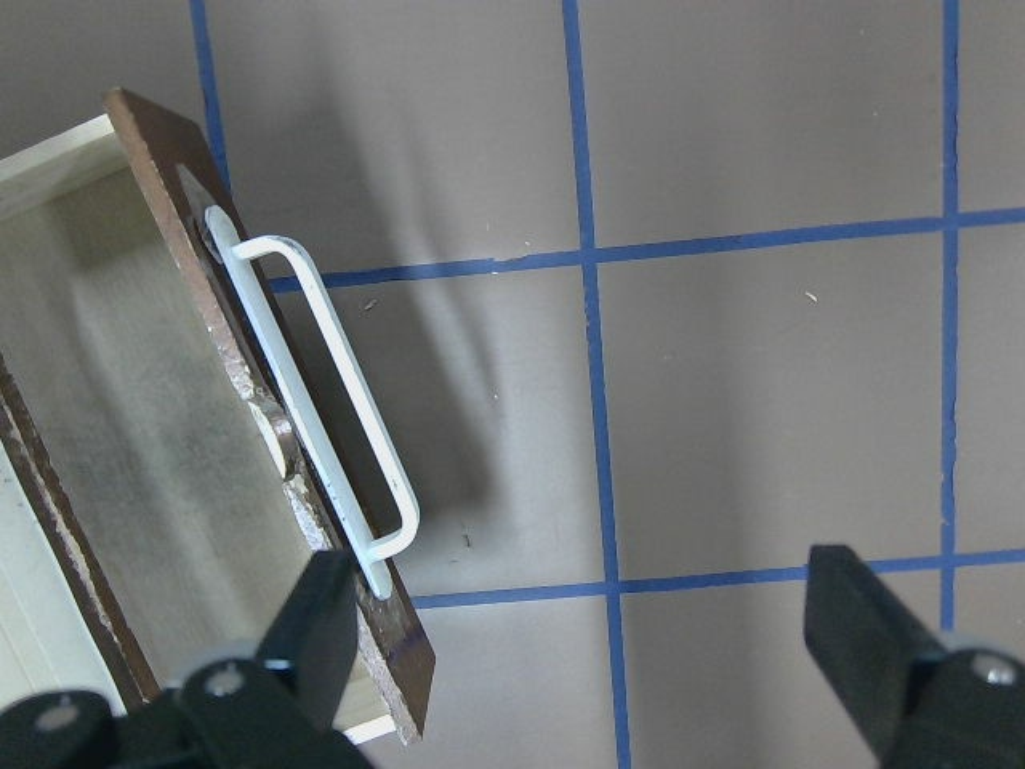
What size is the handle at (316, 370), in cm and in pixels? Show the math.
True size ≈ 16.7 cm
Opposite edges: (257, 237), (397, 554)
Apparent size = √((397 − 257)² + (554 − 237)²) = 347 px
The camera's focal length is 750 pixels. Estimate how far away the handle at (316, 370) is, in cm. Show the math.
Depth = focal length × true size ÷ apparent size = 750 × 16.7 ÷ 347 = 36.1 cm
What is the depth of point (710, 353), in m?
0.514
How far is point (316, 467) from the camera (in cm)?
35.4
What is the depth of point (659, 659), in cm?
55.7
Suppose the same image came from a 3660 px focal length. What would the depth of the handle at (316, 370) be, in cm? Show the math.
Depth = focal length × true size ÷ apparent size = 3660 × 16.7 ÷ 347 = 176.1 cm
